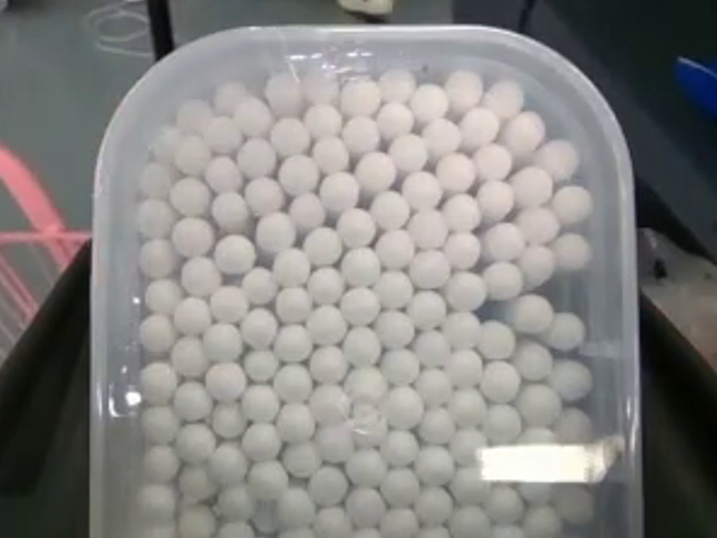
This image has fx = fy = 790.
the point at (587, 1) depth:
25.9 inches
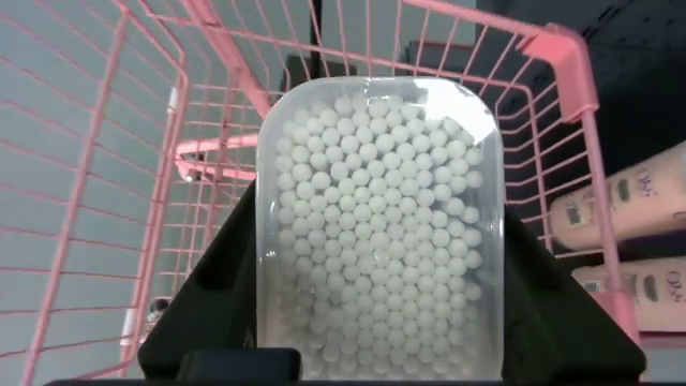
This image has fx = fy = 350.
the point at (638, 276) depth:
14.3 inches
